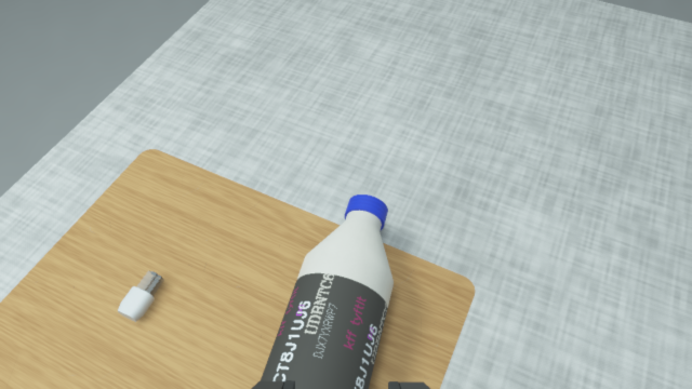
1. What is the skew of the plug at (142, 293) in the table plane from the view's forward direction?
approximately 25 deg
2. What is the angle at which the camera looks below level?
approximately 54 deg
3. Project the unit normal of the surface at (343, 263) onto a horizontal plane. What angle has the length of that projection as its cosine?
approximately 89 deg
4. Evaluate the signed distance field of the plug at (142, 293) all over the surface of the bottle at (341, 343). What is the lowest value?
approximately 10 cm
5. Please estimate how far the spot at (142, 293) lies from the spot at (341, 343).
approximately 16 cm
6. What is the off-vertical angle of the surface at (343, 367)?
approximately 58 deg
